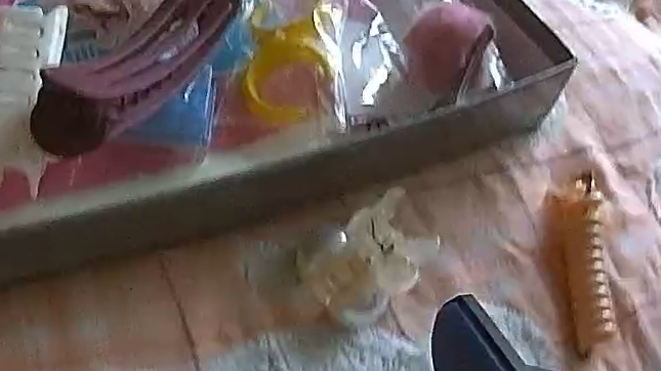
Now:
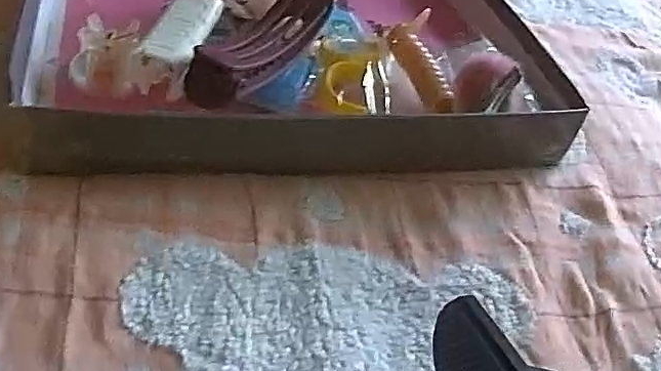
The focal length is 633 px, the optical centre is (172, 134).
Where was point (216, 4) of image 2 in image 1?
[63, 11]
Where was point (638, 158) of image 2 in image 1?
[622, 90]
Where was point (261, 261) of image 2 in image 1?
out of view
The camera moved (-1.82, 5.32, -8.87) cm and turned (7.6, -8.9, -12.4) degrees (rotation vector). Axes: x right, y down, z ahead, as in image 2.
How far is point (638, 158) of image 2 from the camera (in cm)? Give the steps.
Same point in image 1: (622, 90)
Lens distortion: too large to triangulate
Estimated depth ≈ 32.7 cm
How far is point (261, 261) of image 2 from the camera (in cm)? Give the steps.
Same point in image 1: out of view, so can't triangulate
Estimated depth ≈ 26.5 cm
